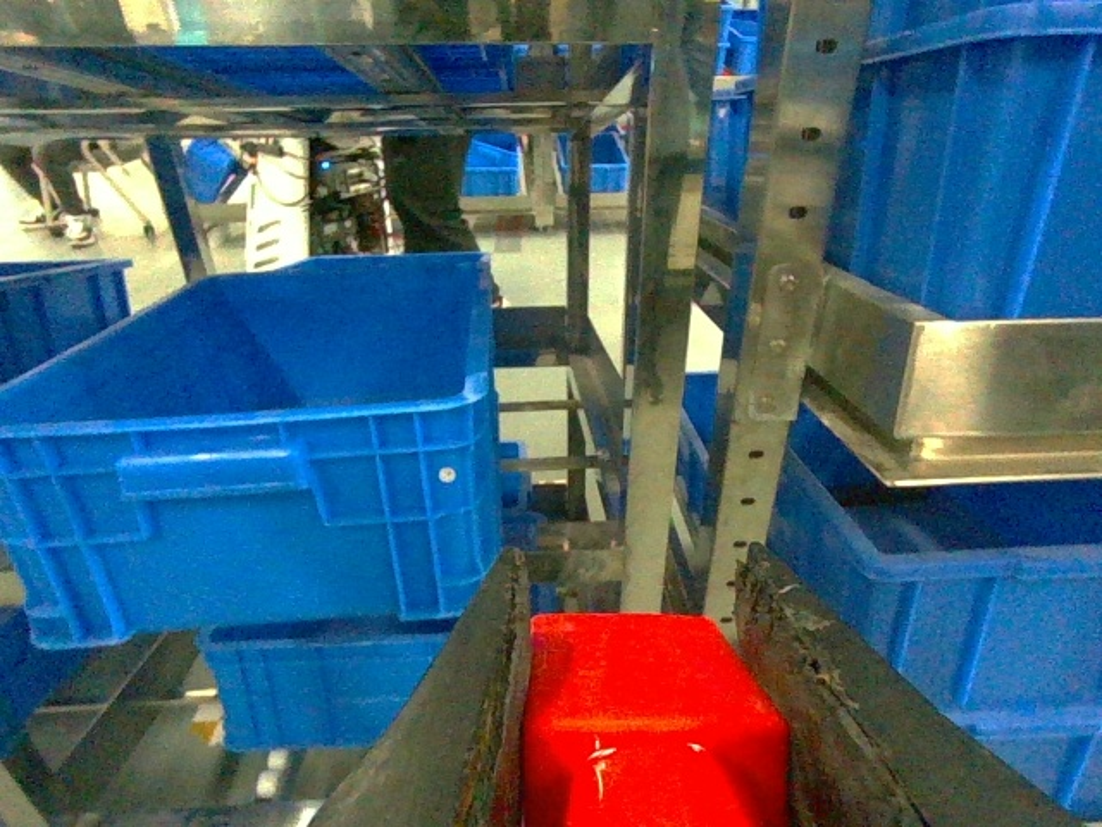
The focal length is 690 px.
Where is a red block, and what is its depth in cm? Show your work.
Location: (651, 724)
Endpoints: (524, 720), (784, 720)
Span in pixels = 784 - 524 = 260 px
Actual span ≈ 2.9 cm
Depth = focal length × actual span / span in pixels = 690 × 2.9 / 260 = 7.7 cm
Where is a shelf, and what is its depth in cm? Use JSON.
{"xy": [786, 257], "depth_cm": 48.3}
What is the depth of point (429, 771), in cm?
6.1
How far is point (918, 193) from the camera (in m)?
0.405
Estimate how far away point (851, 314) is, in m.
0.455
